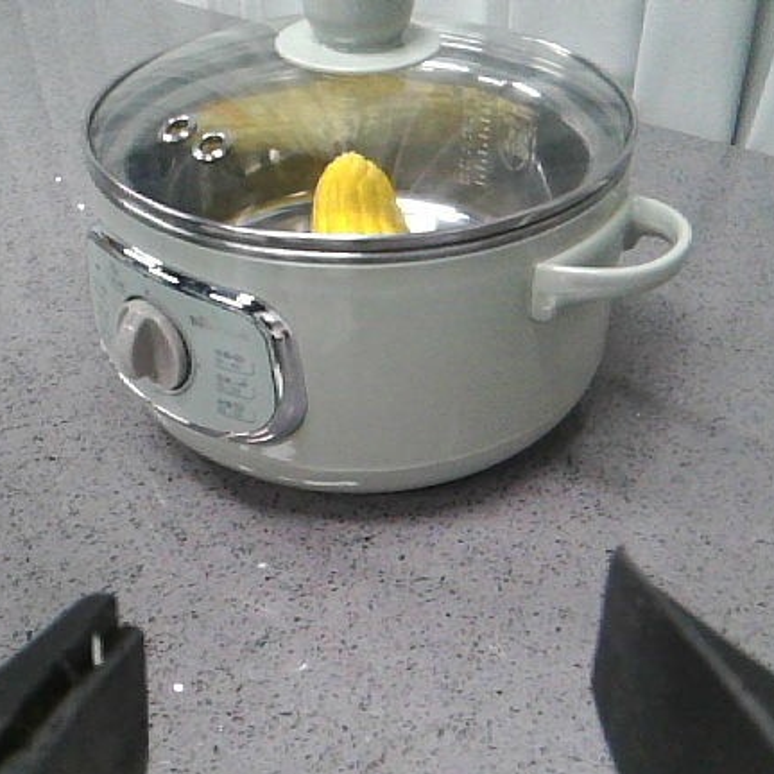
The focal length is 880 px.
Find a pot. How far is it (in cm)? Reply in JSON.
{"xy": [339, 362], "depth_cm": 33.0}
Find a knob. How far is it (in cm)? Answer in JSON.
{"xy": [147, 348], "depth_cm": 35.0}
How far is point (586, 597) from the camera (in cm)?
36.3
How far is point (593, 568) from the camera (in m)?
0.374
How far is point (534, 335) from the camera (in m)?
0.350
